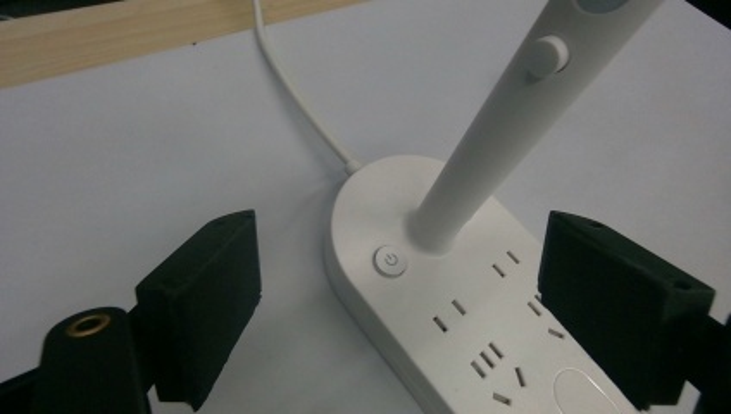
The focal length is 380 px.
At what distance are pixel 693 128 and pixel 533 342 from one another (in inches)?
12.15

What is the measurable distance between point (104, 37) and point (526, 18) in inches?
14.90

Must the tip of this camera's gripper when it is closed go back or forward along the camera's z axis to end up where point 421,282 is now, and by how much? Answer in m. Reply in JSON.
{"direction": "forward", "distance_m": 0.062}

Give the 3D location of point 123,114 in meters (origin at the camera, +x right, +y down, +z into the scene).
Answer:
(-0.147, -0.056, 0.226)

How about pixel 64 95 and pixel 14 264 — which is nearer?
pixel 14 264

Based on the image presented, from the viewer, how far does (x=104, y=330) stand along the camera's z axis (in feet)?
0.199

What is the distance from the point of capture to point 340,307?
0.633ft

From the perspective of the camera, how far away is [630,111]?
0.333 m

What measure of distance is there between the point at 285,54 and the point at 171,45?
91 millimetres

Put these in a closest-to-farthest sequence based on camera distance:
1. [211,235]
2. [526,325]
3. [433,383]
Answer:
1. [211,235]
2. [433,383]
3. [526,325]

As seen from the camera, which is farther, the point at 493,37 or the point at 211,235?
the point at 493,37

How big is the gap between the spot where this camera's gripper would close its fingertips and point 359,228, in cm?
7.1

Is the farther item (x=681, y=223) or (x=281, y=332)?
(x=681, y=223)

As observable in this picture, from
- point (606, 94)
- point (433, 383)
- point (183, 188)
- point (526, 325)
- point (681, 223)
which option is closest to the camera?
point (433, 383)

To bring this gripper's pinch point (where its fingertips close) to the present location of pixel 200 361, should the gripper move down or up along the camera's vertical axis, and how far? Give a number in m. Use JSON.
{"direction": "down", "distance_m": 0.022}

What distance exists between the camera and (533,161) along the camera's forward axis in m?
0.278

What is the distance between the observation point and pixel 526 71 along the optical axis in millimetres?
99

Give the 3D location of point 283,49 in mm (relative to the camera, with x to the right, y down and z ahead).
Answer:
(-62, -120, 282)

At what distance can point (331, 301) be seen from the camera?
0.636 feet

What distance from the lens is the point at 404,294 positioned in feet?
0.560

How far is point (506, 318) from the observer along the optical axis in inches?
6.89

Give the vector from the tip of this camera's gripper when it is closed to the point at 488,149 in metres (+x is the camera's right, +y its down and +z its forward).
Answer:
(0.031, -0.027, 0.011)

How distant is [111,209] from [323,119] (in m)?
0.135

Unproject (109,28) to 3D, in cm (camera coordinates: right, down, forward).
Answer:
(-19.8, -13.8, 28.6)

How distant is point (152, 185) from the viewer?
20.6 centimetres

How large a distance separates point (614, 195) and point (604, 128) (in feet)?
0.232

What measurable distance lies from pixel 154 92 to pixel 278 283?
5.98 inches
